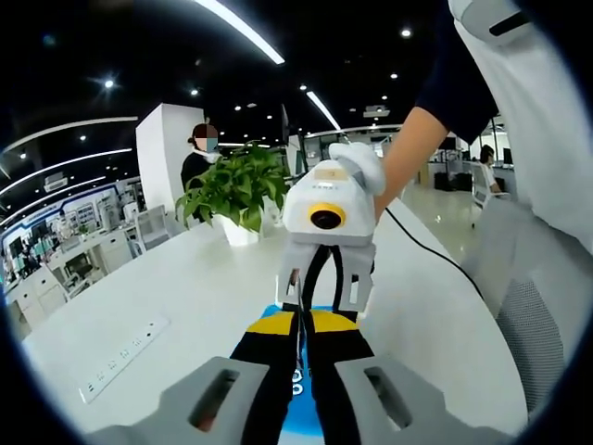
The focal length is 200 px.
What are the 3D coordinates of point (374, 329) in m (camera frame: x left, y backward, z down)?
(-0.107, -0.236, 0.153)

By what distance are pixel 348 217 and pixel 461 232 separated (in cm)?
297.1

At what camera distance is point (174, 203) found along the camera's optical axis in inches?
102.94

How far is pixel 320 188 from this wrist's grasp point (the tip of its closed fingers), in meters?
0.09

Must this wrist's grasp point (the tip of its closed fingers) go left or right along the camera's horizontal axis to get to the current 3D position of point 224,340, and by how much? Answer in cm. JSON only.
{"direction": "left", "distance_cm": 12.2}

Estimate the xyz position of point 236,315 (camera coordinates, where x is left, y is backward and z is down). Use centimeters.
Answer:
(11.4, -31.0, 16.6)

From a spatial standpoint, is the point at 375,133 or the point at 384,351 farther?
the point at 375,133

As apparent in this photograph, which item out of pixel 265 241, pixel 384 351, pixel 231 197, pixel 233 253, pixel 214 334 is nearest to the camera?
pixel 384 351

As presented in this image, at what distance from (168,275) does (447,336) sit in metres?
0.68

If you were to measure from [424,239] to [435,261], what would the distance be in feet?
0.41

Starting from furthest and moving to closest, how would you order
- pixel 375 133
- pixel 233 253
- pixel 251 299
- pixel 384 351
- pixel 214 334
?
pixel 375 133 > pixel 233 253 > pixel 251 299 > pixel 214 334 > pixel 384 351

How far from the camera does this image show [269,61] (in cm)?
233.2

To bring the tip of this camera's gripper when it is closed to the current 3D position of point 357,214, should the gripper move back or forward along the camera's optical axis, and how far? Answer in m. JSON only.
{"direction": "forward", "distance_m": 0.025}

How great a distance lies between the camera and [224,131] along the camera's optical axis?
15.190 feet

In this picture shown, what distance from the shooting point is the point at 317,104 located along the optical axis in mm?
4080

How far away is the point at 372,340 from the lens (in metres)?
0.22

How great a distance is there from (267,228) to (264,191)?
0.810 ft

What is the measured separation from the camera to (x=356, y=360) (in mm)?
54

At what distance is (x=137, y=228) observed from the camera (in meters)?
1.70

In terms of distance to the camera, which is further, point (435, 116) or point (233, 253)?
point (233, 253)

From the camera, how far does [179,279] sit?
0.46 meters

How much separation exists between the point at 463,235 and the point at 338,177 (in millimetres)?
2912

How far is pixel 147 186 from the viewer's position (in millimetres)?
2716

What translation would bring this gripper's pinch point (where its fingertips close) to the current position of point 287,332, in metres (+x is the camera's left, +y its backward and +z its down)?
(0.010, 0.030, -0.005)

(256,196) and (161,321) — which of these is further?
(256,196)

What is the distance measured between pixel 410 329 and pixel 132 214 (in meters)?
3.57

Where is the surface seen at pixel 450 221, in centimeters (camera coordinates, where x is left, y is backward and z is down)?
(-244.4, -249.3, -2.9)
